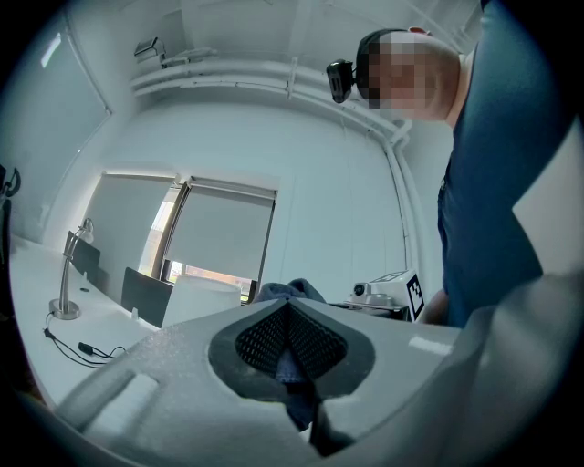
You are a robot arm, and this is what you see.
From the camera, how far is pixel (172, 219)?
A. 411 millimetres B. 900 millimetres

B

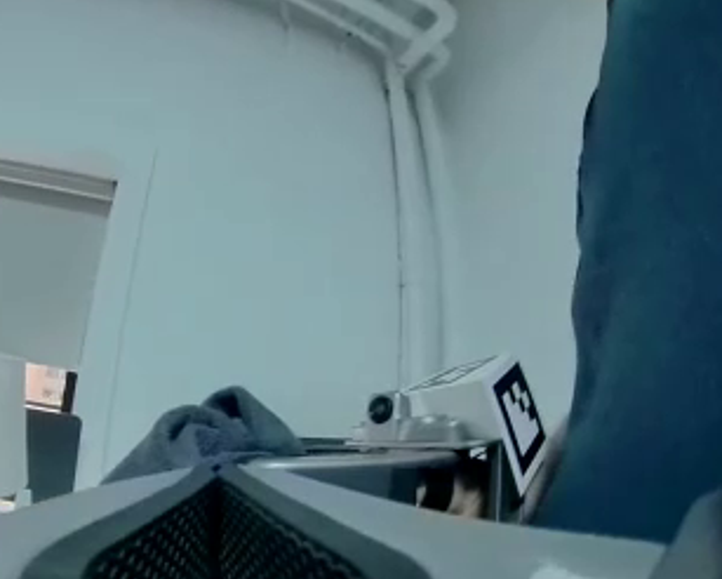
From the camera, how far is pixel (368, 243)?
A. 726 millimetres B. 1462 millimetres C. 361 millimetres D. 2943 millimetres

B

